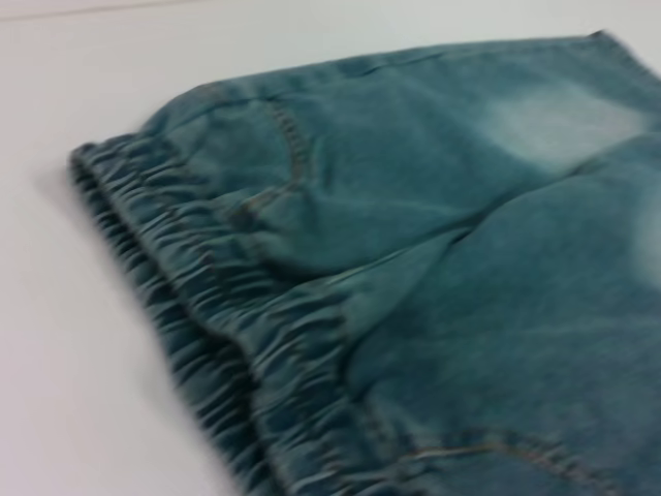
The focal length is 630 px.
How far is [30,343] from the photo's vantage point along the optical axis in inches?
9.00

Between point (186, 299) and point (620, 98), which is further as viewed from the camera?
point (620, 98)

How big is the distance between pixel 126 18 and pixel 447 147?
20.6 centimetres

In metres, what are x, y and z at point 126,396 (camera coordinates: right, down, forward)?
(-0.070, 0.052, 0.224)

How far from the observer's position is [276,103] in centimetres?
33.9

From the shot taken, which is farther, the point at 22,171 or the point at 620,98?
the point at 620,98

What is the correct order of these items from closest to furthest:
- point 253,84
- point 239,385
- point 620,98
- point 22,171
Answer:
1. point 239,385
2. point 22,171
3. point 253,84
4. point 620,98

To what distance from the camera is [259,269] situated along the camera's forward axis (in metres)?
0.27

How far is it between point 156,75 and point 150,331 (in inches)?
6.65

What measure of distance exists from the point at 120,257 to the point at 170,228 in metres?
0.02

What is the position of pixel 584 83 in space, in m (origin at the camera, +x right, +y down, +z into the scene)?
(0.199, -0.128, 0.486)

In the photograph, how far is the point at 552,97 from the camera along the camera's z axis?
453 millimetres

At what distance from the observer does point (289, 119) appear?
334mm

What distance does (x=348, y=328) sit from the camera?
0.25 metres

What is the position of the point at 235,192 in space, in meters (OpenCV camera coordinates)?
(-0.040, -0.027, 0.289)

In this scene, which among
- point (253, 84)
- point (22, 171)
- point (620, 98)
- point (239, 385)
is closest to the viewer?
point (239, 385)

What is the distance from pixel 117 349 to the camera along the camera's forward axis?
235 millimetres

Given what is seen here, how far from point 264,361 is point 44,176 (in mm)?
136

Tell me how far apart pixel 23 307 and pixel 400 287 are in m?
0.15

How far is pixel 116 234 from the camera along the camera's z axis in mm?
266

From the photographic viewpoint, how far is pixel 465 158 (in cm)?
36.3

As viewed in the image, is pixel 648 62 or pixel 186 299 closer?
pixel 186 299

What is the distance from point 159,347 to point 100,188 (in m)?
0.08
